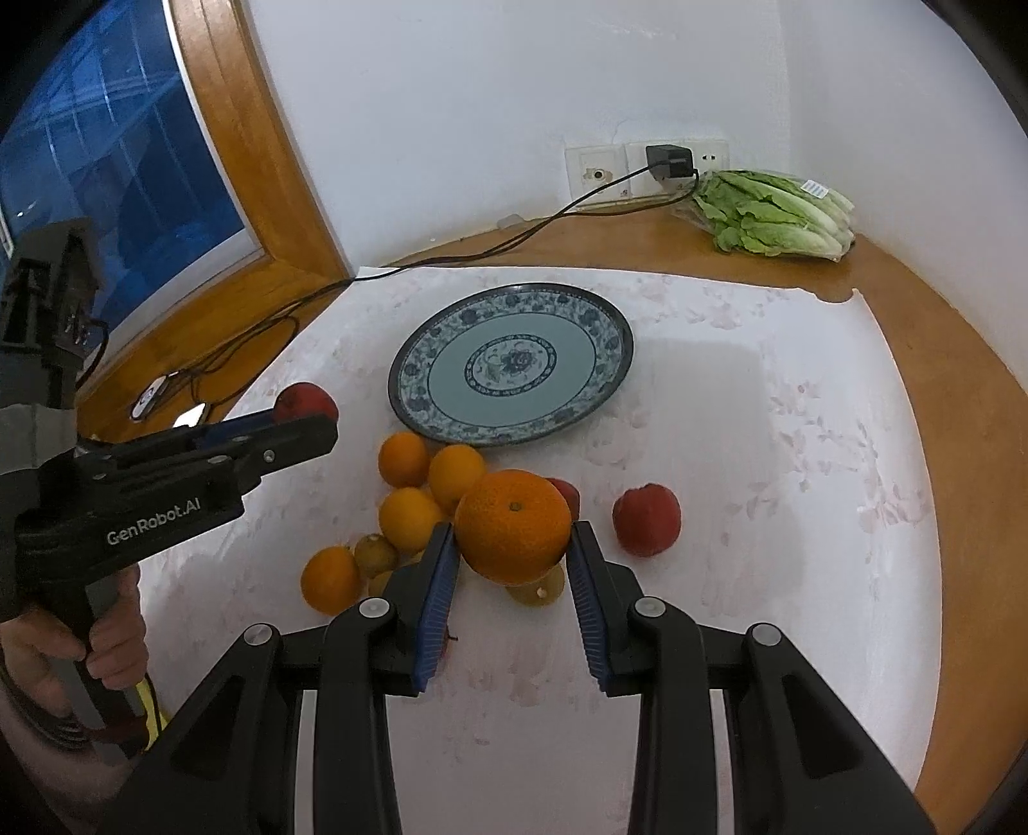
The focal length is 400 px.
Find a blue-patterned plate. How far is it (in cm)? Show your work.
Position in the image: (512, 363)
Endpoints: (390, 399), (630, 330)
Size in the image = √((630 - 390)² + (399 - 330)²) = 250 px
True size ≈ 17.2 cm
Depth = focal length · true size / size in the image = 400 · 17.2 / 250 = 27.5 cm
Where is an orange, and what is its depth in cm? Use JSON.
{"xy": [512, 523], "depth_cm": 10.4}
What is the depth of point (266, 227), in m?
0.40
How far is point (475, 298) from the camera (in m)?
0.33
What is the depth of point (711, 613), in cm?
15.2
